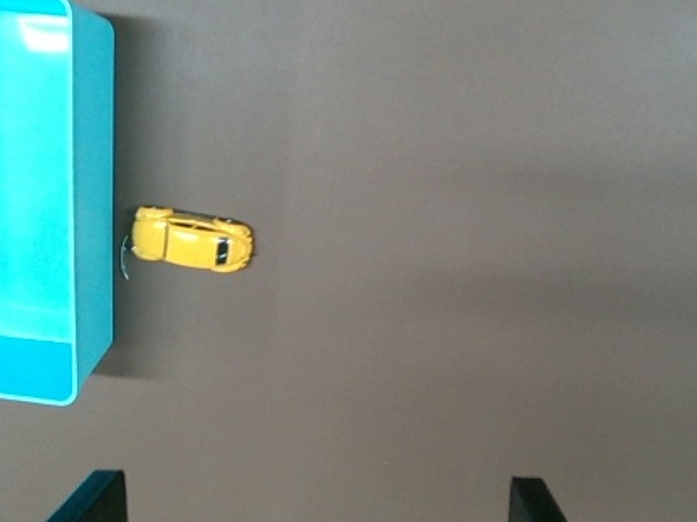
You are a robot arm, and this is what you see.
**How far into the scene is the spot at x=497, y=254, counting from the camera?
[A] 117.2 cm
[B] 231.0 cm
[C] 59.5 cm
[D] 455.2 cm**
C

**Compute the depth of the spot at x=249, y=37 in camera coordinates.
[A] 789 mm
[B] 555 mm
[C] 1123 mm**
B

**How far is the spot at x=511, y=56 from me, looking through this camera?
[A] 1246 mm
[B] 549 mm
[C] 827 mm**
B

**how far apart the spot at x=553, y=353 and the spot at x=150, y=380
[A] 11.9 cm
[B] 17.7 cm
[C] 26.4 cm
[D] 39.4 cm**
D

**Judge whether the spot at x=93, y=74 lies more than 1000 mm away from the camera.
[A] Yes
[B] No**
B

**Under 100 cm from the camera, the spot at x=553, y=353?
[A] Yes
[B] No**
A

